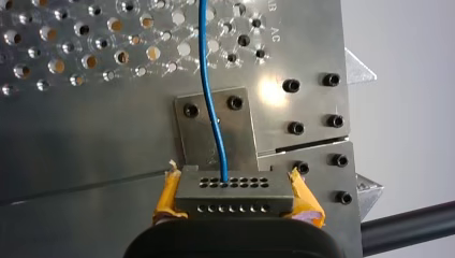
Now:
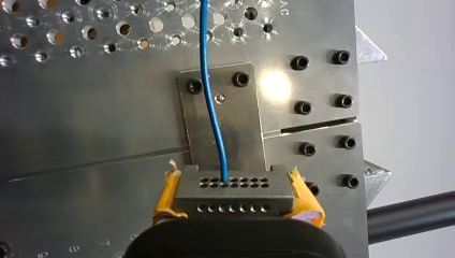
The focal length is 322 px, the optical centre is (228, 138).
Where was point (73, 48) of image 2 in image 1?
[73, 77]
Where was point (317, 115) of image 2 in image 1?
[309, 135]
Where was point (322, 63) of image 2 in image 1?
[313, 86]
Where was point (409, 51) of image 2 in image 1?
[398, 69]
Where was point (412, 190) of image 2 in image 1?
[405, 203]
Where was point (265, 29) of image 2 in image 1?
[258, 55]
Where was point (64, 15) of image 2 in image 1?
[65, 46]
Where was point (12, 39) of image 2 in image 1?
[15, 69]
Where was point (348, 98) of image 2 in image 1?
[339, 118]
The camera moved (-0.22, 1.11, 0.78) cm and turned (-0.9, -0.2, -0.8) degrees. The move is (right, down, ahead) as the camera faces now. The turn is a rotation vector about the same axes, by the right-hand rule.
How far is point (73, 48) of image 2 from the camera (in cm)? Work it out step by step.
In image 1: (73, 77)
Lens distortion: small
Corrected for the turn = (73, 77) rotated by (0.9, 0.2, 0.8) degrees = (75, 70)
Parallax in y = 70 - 48 = 22 px
Pixels from centre = 70 - 138 = -68 px
Depth = (focal length * move down - pixels from centre * move ahead) / parallax = (322 * 1.11 - (-68) * 0.78) / 22 = (357.42 - (-53.04)) / 22 = 410.46 / 22 = 18.7 cm
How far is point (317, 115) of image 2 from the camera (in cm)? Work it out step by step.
In image 1: (309, 135)
Lens distortion: small
Corrected for the turn = (309, 135) rotated by (0.9, 0.2, 0.8) degrees = (310, 131)
Parallax in y = 131 - 115 = 16 px
Pixels from centre = 131 - 138 = -7 px
Depth = (focal length * move down - pixels from centre * move ahead) / parallax = (322 * 1.11 - (-7) * 0.78) / 16 = (357.42 - (-5.46)) / 16 = 362.88 / 16 = 22.7 cm
